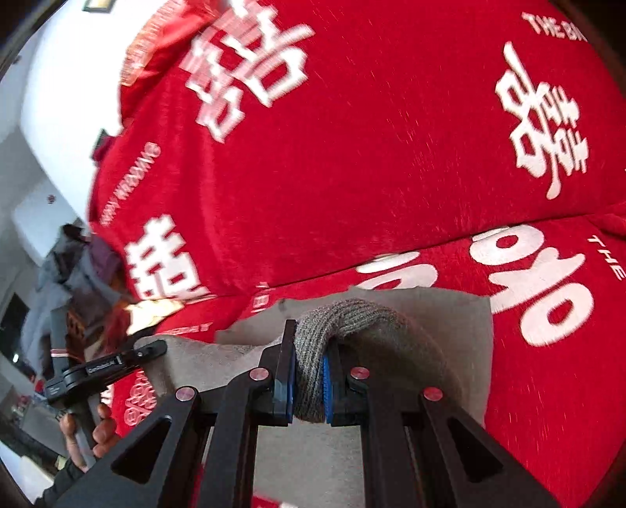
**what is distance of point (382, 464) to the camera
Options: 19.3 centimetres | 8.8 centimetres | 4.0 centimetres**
4.0 centimetres

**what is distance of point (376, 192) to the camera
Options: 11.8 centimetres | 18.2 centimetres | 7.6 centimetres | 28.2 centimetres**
28.2 centimetres

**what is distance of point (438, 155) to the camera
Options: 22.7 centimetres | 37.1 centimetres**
22.7 centimetres

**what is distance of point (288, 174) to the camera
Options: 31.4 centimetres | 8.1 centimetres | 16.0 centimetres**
31.4 centimetres

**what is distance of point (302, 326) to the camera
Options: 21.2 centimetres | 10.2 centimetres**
10.2 centimetres

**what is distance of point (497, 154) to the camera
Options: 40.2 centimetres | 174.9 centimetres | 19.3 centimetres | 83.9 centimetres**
19.3 centimetres

